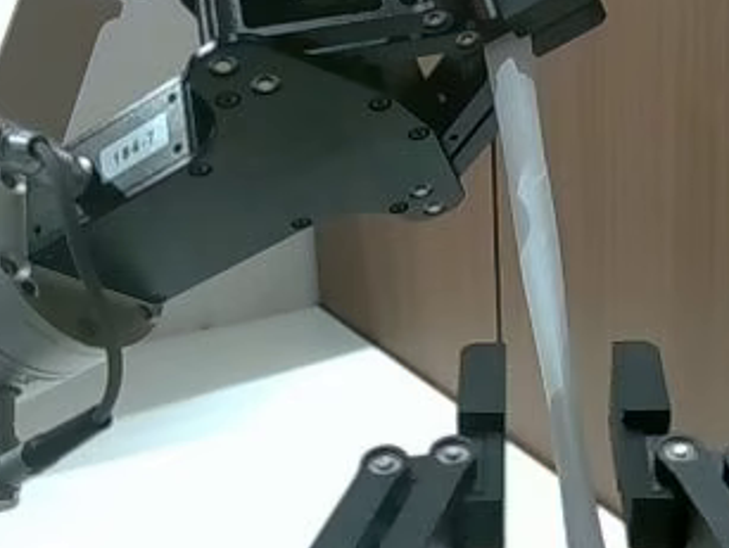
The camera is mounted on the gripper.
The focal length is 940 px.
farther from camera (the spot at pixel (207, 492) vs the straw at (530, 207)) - the spot at pixel (207, 492)
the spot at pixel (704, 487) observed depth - 14.4 centimeters
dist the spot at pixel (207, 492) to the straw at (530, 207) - 50.5 centimeters
